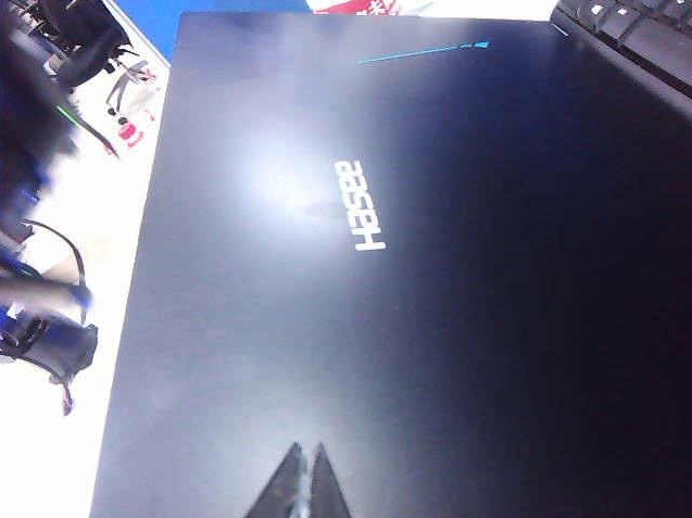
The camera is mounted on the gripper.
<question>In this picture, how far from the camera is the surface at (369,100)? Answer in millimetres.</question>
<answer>Roughly 241 mm.</answer>
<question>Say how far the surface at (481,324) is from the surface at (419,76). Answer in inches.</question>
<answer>~6.2 in</answer>
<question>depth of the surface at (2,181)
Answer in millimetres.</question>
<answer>Maybe 235 mm.</answer>
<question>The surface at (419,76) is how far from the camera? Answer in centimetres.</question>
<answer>That's 26.4 cm.</answer>
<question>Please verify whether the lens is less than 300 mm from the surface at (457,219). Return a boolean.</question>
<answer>true</answer>
